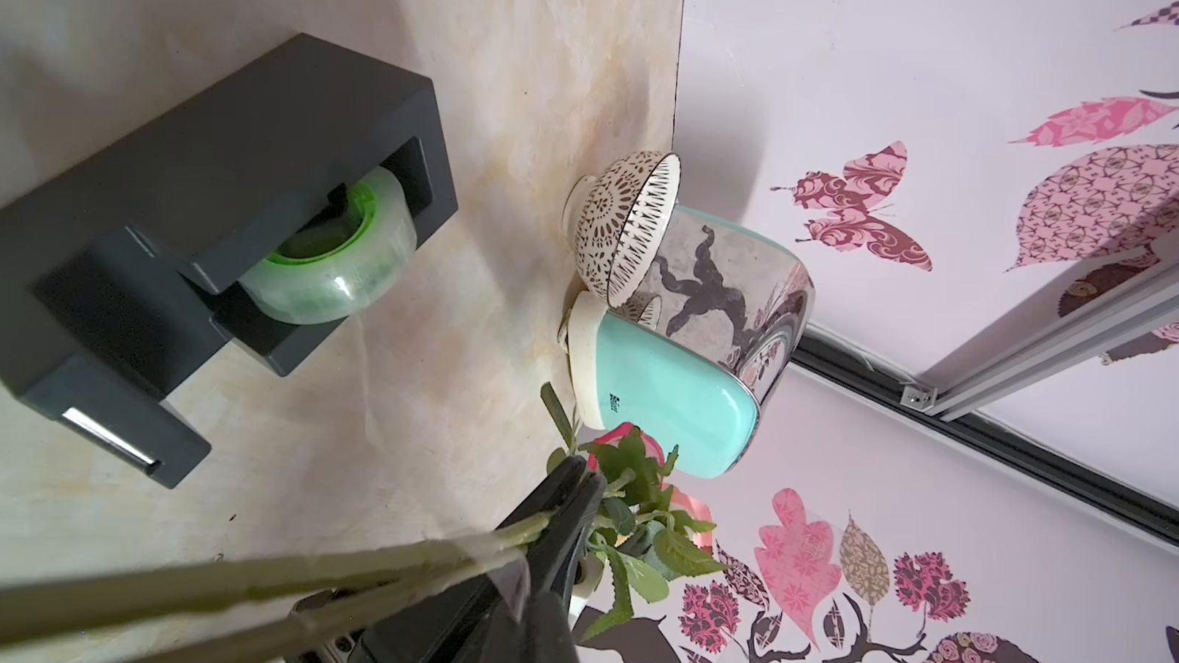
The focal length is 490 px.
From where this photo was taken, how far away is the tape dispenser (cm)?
About 10.8 centimetres

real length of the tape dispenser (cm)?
About 11.2 centimetres

